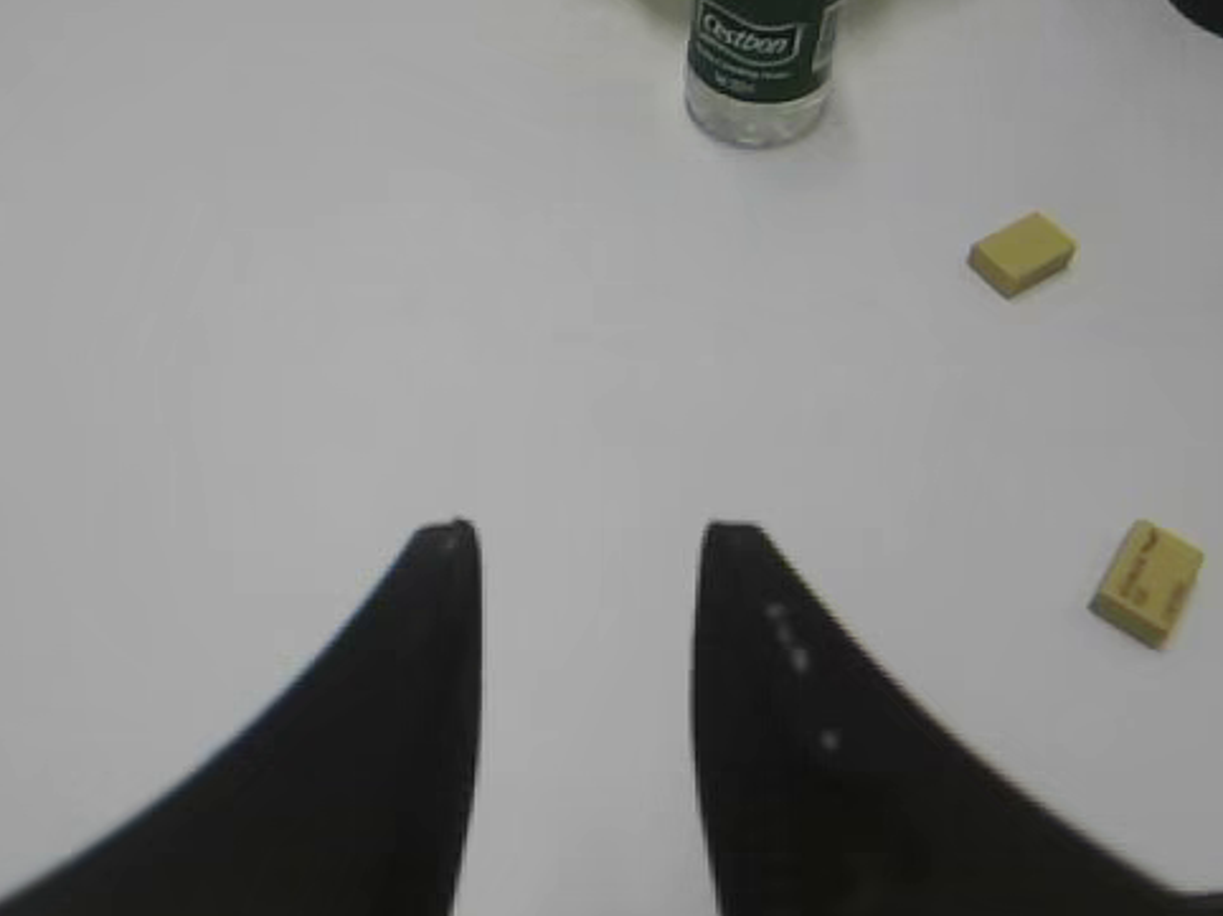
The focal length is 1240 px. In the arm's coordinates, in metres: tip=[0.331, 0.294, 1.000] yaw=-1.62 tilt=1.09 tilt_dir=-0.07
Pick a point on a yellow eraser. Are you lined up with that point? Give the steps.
Yellow eraser: at (1143, 597)
Going straight down, the gripper lands: below the picture
Offset right in the picture ≈ 0.175 m
Offset up in the picture ≈ 0.119 m
Picture right, in the arm's axes = (cos(yaw), sin(yaw)) = (cos(-1.62), sin(-1.62)) = (-0.049, -0.999)
Picture up, in the arm's axes = (-sin(yaw), cos(yaw)) = (0.999, -0.049)
Move = offset right · picture right + offset up · picture up = 0.175 · (-0.049, -0.999) + 0.119 · (0.999, -0.049) = (0.110, -0.181) m
Target = tip + move = (0.331, 0.294) + (0.110, -0.181) = (0.441, 0.113) m
Length of the move = √(0.110² + (-0.181)²) = 0.212 m
Lined up (within 0.02 m)? 0.212 ≥ 0.02, so no
